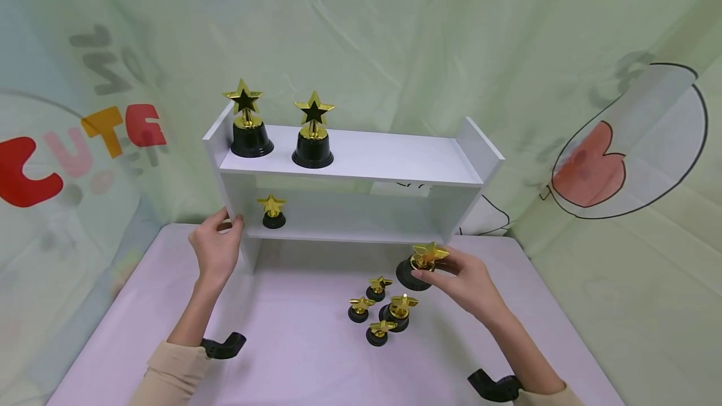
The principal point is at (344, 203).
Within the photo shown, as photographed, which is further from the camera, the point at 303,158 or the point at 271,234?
the point at 271,234

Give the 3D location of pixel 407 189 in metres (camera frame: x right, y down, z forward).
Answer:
(0.153, -0.039, 0.659)

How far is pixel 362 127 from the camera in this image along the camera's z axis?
1.713 ft

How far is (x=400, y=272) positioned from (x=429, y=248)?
0.095 meters

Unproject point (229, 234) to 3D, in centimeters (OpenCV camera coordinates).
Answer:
(-18.5, 5.4, 43.5)

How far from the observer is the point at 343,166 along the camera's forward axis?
0.418 metres

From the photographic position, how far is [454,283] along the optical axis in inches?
14.89

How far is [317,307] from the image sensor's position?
59.1cm

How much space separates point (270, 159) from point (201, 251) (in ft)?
0.614

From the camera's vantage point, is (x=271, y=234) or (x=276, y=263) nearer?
(x=271, y=234)

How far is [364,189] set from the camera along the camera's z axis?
0.662 metres

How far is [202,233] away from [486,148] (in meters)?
0.460

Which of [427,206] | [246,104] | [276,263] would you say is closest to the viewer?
[246,104]

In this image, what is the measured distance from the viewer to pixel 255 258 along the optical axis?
0.668 m

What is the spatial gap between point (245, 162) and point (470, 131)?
1.252 feet

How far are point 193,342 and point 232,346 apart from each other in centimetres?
5.6

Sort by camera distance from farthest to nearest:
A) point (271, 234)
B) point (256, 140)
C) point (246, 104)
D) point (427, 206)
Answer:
1. point (427, 206)
2. point (271, 234)
3. point (256, 140)
4. point (246, 104)

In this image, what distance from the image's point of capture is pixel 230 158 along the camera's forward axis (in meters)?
0.409

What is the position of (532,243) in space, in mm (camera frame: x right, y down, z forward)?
(530, 124, 758)

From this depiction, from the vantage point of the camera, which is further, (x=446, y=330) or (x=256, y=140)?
(x=446, y=330)

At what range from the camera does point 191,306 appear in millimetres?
386

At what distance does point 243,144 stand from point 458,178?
33.9 cm

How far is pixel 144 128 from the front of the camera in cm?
55.0
